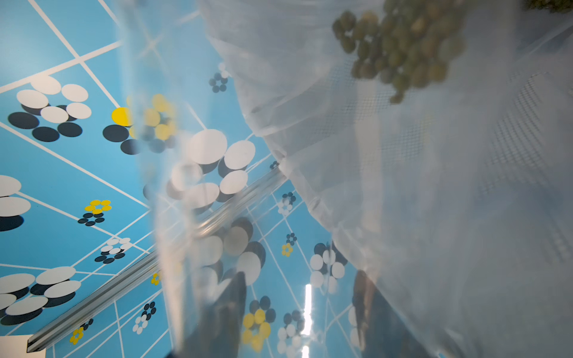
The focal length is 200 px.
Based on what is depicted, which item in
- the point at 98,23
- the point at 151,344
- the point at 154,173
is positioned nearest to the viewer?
the point at 98,23

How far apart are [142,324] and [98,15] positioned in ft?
1.988

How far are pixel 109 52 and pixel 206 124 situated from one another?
15.5cm

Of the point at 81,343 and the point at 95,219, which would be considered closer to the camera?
the point at 95,219

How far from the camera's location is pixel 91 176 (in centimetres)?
37.0

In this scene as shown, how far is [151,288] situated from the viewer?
0.535 m

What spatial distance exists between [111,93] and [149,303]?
489 mm

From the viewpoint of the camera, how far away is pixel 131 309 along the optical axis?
51.6 centimetres

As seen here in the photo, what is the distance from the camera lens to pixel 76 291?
0.505 meters

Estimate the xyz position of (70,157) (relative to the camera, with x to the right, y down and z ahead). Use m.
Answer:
(-0.378, -0.016, 0.334)

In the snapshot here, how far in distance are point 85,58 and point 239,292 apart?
0.380 metres

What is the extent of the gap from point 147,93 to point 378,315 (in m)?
0.417

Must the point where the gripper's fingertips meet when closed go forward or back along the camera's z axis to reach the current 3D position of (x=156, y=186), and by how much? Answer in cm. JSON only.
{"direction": "forward", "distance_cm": 33.3}

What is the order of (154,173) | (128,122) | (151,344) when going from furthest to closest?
(151,344)
(154,173)
(128,122)

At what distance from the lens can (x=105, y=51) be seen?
0.932ft

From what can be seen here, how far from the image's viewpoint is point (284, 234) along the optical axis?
0.537 m

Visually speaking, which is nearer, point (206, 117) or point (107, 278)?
point (206, 117)

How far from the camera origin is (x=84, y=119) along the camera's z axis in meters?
0.315

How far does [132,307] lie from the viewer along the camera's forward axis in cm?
51.9

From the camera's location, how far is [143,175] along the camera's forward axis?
426 millimetres

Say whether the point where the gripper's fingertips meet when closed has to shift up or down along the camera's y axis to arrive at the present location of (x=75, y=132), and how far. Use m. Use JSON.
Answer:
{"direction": "up", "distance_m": 0.104}

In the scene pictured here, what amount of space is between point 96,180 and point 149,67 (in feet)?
0.775

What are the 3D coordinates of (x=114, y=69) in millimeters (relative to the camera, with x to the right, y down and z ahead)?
(-275, -138, 301)

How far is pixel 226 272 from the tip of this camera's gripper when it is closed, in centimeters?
39.6

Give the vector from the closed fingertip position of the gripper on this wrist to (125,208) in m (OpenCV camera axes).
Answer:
(-0.385, 0.035, 0.356)

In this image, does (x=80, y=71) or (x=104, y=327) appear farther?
(x=104, y=327)

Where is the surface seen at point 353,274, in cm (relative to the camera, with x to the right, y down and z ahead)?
(14.0, 24.2, 48.6)
